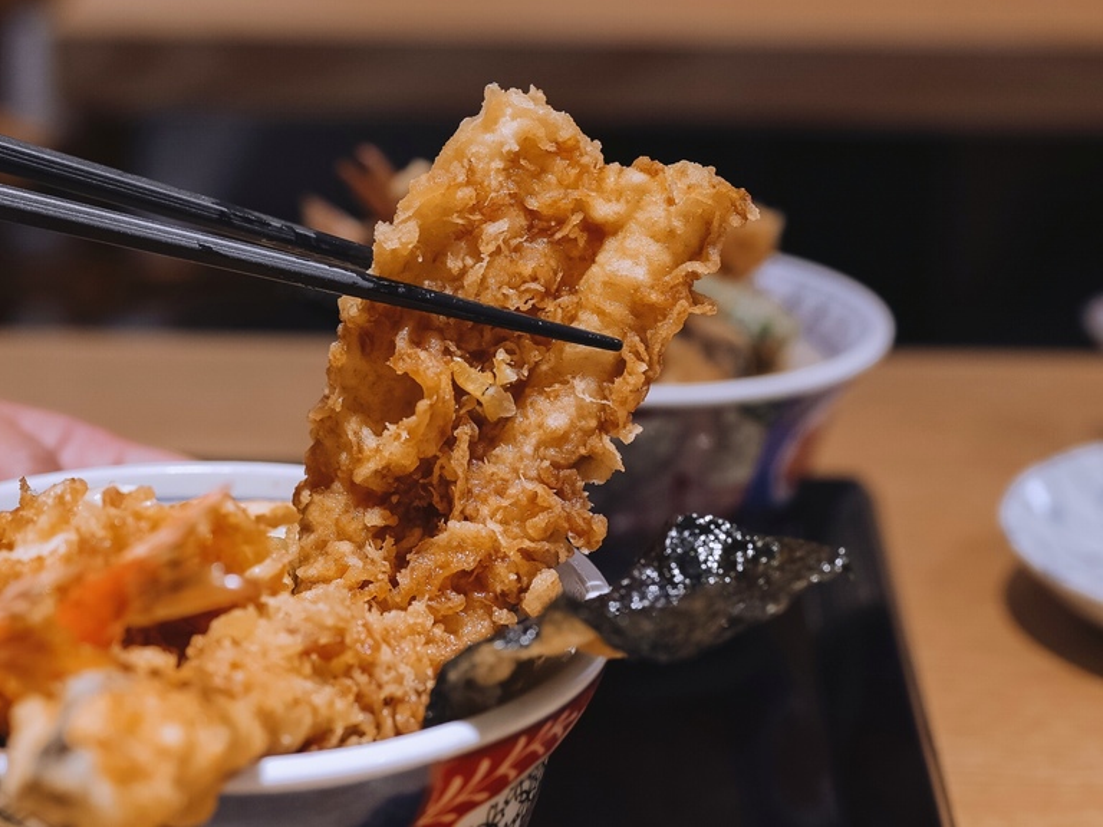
ok so the blurred bowl in background at [748, 411] and the tempura piece at [487, 399], which one is further away from the camera in this shot
Tell me briefly.

The blurred bowl in background sits farther back.

What's the actual width across the tempura piece at [487, 399]? Tell me briefly.

Looks like 61 mm.

Given the white bowl rim at [247, 778] and the black chopsticks at [206, 236], return the one closer to the camera. Tell me briefly.

The white bowl rim is in front.

How much distance separates the camera from the piece of nori seaweed at [645, 610]? Tell me briefly.

364 mm or so.

